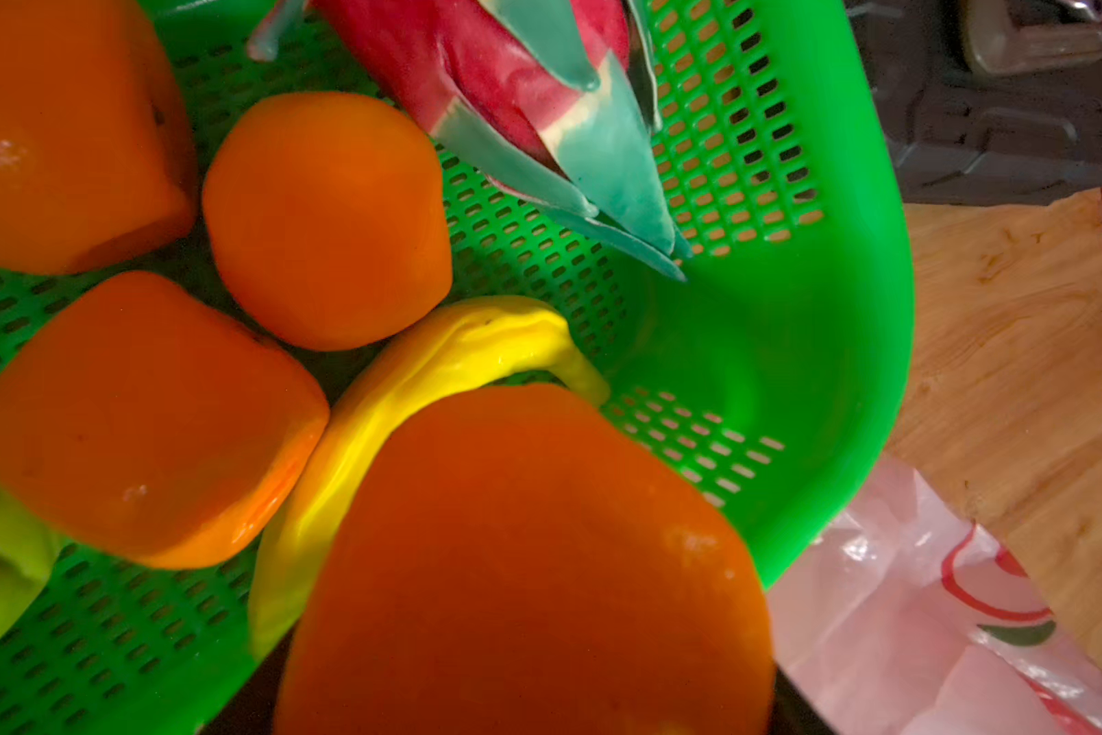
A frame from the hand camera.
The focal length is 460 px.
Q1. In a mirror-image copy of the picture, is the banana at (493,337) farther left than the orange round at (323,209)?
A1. yes

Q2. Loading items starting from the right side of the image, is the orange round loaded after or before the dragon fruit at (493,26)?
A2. after

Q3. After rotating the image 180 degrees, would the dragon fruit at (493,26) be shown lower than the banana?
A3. yes

